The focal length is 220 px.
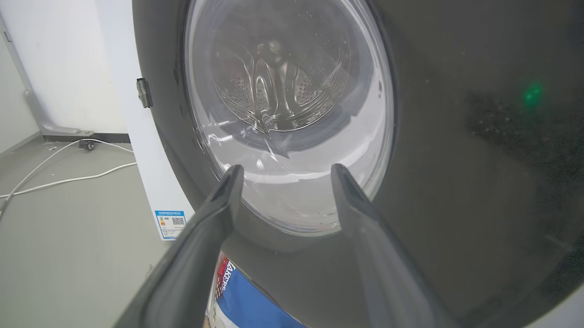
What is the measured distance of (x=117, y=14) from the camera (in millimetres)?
326

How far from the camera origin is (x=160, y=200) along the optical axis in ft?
1.73

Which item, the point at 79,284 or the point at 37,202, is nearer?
the point at 79,284

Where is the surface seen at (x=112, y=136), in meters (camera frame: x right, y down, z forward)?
(-0.831, -0.098, 1.041)

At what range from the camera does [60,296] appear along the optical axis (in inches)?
19.17

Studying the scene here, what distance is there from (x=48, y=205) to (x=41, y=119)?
1.624 ft

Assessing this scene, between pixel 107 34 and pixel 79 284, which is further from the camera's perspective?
pixel 79 284

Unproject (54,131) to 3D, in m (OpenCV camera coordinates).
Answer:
(-1.042, -0.115, 0.956)

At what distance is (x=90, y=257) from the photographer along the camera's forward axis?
0.57 meters

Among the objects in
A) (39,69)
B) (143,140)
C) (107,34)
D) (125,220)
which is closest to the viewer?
(107,34)

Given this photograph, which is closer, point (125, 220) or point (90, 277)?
point (90, 277)

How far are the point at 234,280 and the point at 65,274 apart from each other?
1.514 feet

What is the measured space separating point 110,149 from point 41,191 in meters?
0.31

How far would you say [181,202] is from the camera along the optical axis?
21.13 inches

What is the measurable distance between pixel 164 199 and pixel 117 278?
0.24m

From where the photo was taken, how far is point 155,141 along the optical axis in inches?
17.36

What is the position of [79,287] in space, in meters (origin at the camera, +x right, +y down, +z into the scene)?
(-0.499, 0.312, 0.509)

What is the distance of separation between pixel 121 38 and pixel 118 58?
3.4 centimetres

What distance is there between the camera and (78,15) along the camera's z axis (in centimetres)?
76.2

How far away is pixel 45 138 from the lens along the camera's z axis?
3.199 feet

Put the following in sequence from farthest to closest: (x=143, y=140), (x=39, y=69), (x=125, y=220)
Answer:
(x=39, y=69), (x=125, y=220), (x=143, y=140)

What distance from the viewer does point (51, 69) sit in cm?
84.3

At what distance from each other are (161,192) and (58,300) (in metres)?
0.34
